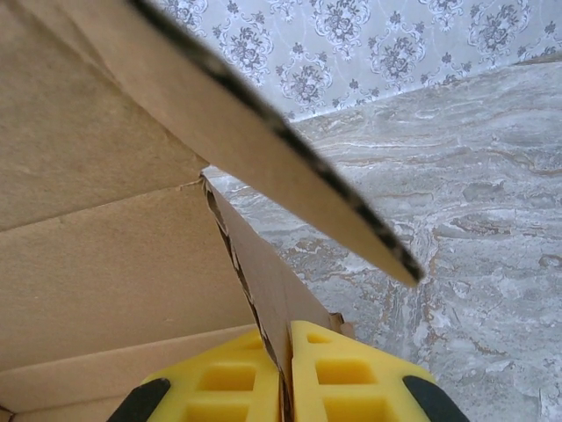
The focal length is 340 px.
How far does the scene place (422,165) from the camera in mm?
331

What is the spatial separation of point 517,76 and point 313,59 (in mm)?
233

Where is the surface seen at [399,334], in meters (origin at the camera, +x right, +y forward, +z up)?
(0.079, 0.229, -0.083)

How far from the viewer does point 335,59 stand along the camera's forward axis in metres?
0.42

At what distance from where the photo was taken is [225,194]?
1.279ft

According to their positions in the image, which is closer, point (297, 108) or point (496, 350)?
point (496, 350)

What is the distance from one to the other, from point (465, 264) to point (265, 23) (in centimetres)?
33.1

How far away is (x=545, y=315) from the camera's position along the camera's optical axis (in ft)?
0.69

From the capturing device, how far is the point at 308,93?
45.5cm

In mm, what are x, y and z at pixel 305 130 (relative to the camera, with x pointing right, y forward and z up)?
(29, 434, 102)

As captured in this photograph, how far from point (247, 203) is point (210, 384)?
302 millimetres

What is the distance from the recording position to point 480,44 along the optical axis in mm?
411

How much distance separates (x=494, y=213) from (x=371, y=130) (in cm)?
16.8

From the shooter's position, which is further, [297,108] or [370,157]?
[297,108]

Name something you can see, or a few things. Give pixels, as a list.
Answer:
- paper box (106, 264)

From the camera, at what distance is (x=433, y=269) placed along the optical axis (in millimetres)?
254

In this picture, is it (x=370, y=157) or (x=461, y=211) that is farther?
(x=370, y=157)

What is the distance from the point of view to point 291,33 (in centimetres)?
40.2
